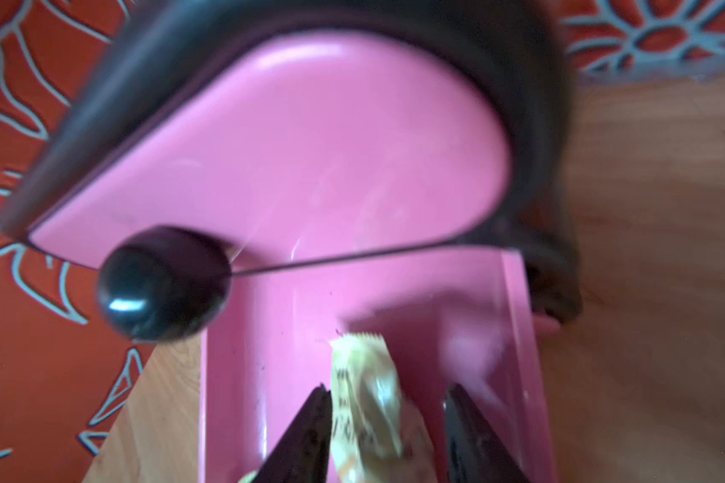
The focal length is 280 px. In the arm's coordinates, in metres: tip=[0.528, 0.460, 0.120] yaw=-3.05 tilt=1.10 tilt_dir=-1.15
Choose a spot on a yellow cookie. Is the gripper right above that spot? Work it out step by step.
Yellow cookie: pixel (366, 400)
Going straight down, the gripper lands at: (411, 404)
Gap right in the picture ≈ -0.014 m
Gap up in the picture ≈ 0.001 m
Picture right, in the arm's axes = (cos(yaw), sin(yaw)) = (cos(-3.05), sin(-3.05)) = (-0.996, -0.091)
Picture up, in the arm's axes = (-sin(yaw), cos(yaw)) = (0.091, -0.996)
Move = gap right * picture right + gap up * picture up = -0.014 * (-0.996, -0.091) + 0.001 * (0.091, -0.996) = (0.014, 0.000) m
Goal = tip + move = (0.528, 0.460) + (0.014, 0.000) = (0.542, 0.460) m
Length of the move = sqrt(0.014^2 + 0.000^2) = 0.014 m
Lined up (within 0.02 m)? 0.014 < 0.02, so yes
